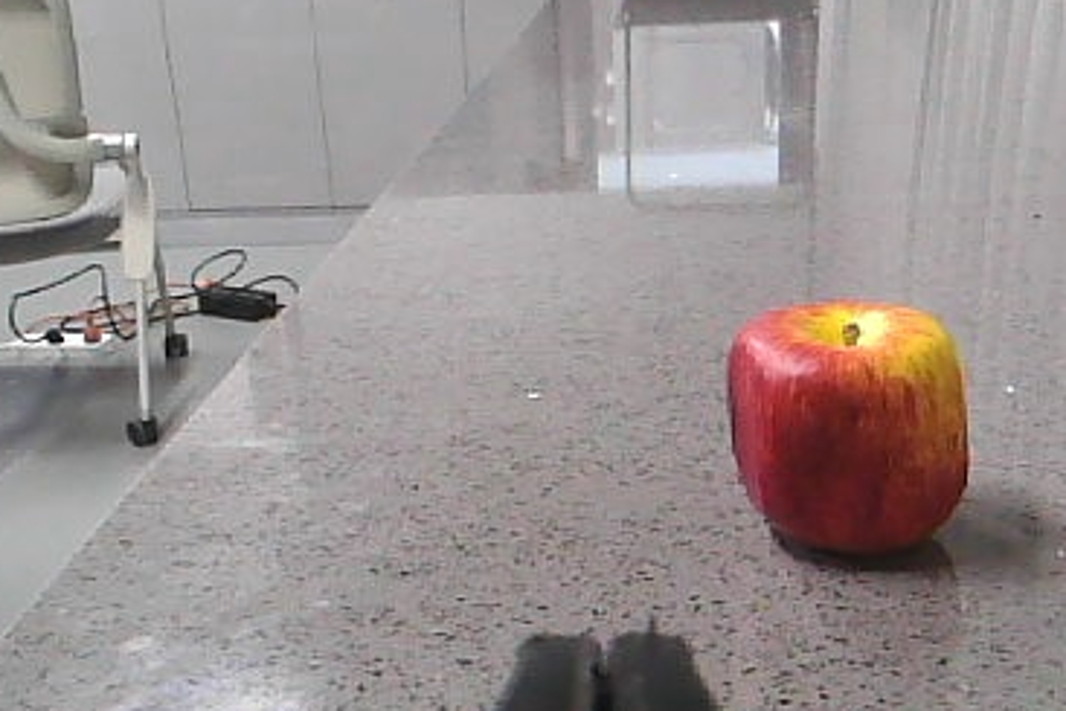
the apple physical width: 64 mm
